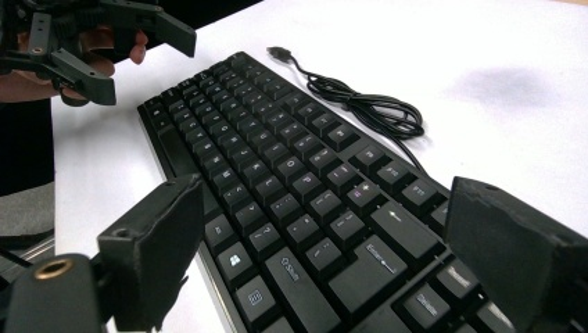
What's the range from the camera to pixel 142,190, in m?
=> about 0.240 meters
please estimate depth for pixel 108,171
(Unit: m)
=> about 0.267 meters
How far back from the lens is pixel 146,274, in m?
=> about 0.063 meters
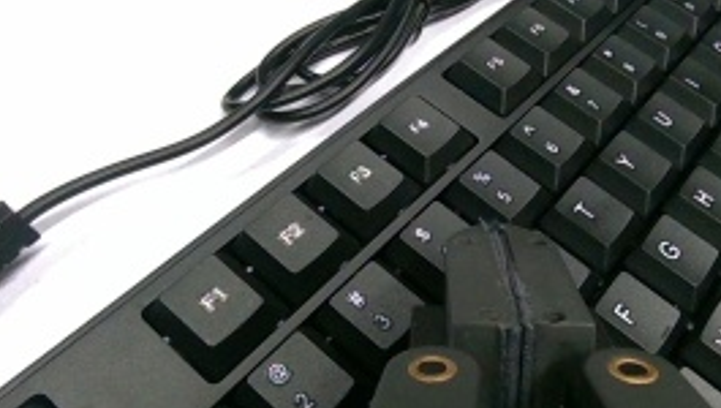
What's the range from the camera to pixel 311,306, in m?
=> about 0.110 meters
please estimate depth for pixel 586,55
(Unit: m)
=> about 0.153 meters
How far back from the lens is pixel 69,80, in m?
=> about 0.167 meters
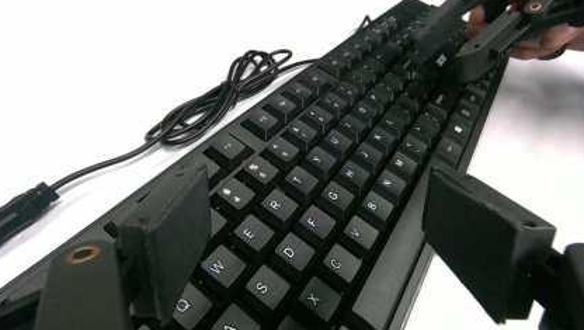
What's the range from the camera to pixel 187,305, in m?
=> about 0.112 meters
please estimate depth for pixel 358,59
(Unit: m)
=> about 0.243 meters
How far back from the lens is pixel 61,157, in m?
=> about 0.164 meters
